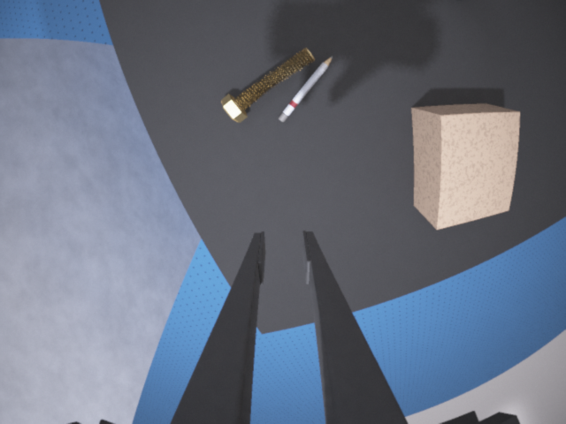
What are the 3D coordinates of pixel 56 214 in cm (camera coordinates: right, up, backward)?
(-45.0, -0.4, -38.6)

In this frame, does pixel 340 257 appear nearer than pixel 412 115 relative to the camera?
No

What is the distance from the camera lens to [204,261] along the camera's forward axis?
135.5cm

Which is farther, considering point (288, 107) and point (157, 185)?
point (157, 185)

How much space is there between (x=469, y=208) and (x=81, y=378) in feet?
2.252

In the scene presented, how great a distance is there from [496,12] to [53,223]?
0.850 meters

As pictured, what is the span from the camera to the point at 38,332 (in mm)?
268

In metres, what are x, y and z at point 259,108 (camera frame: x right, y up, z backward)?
(-0.029, 0.127, -0.305)

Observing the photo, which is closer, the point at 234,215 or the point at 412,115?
the point at 412,115

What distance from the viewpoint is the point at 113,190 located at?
0.586m

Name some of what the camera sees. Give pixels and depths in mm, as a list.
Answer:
- box [463, 162]: 260 mm
- bolt [257, 90]: 275 mm
- pencil [304, 90]: 289 mm

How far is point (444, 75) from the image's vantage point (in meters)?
0.279

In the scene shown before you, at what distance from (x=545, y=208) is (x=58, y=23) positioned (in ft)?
6.483

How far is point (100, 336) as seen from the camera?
15.83 inches

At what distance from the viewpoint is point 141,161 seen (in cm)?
74.8

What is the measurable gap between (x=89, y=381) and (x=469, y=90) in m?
0.799

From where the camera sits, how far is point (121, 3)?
0.225 meters

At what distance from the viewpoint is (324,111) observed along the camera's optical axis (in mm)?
308
